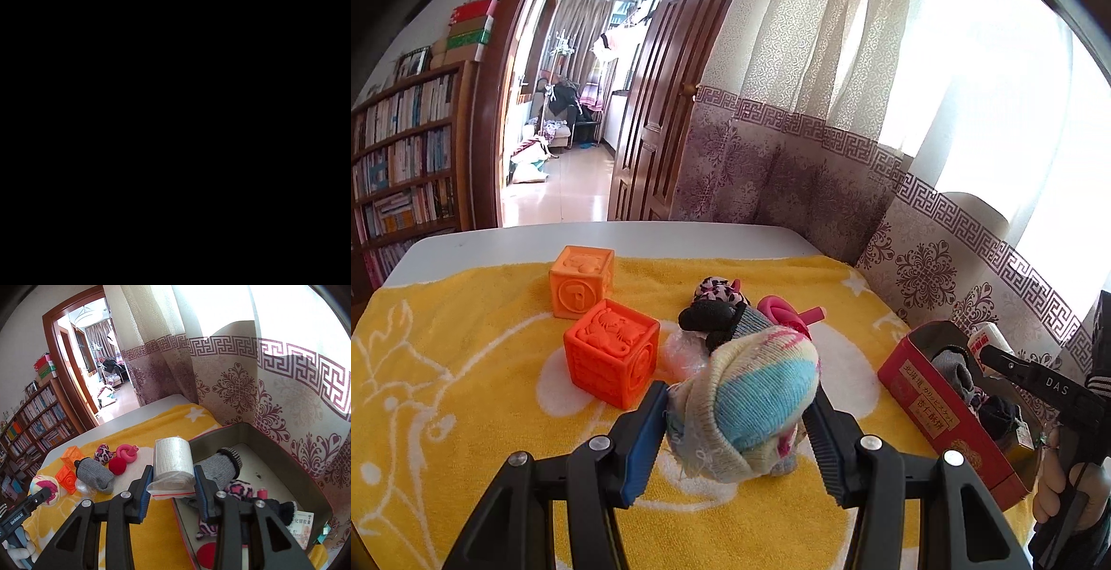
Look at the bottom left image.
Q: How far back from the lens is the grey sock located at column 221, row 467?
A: I'd say 16.8 centimetres.
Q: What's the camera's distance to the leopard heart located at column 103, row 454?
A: Close to 30.2 centimetres.
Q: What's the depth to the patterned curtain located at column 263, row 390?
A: Looks like 16.9 centimetres.
